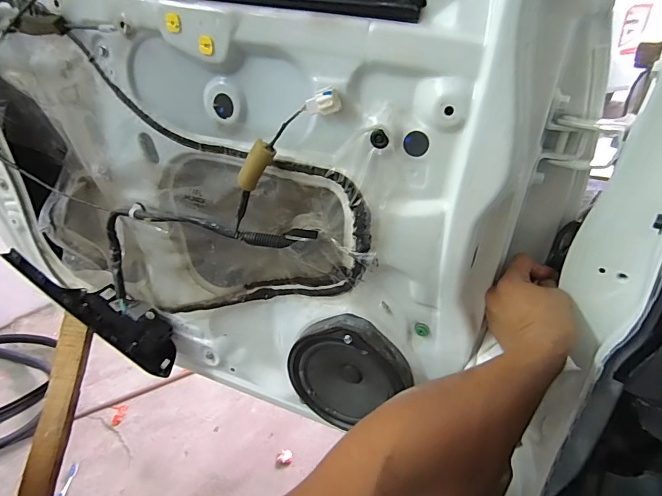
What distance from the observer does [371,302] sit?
0.48 metres

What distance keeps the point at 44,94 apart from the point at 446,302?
0.62 metres

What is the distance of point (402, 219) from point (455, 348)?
171mm

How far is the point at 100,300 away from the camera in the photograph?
637 millimetres

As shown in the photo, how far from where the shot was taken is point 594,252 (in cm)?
41.2

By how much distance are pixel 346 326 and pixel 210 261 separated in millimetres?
253

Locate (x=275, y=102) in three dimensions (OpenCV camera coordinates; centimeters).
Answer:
(-6.2, -16.1, 44.3)

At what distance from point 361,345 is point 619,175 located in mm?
307

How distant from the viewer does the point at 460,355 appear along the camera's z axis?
0.47 metres

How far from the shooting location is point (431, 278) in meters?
0.43

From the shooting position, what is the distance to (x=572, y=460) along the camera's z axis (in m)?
0.50

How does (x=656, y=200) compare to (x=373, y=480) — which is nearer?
(x=373, y=480)

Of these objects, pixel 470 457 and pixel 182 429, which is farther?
pixel 182 429

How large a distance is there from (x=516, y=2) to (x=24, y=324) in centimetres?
179.4

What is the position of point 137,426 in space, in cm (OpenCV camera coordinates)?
(-53.4, 49.0, 108.2)

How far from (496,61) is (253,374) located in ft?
1.86

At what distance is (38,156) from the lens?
70.8 centimetres

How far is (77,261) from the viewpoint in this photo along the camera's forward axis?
2.360ft

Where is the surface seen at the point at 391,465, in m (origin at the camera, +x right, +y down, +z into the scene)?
(0.033, 0.120, 0.221)

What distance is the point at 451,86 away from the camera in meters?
0.36

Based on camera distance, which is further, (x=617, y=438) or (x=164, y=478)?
(x=164, y=478)

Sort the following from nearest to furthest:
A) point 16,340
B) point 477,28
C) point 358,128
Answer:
point 477,28
point 358,128
point 16,340

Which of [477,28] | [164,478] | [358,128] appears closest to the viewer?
[477,28]
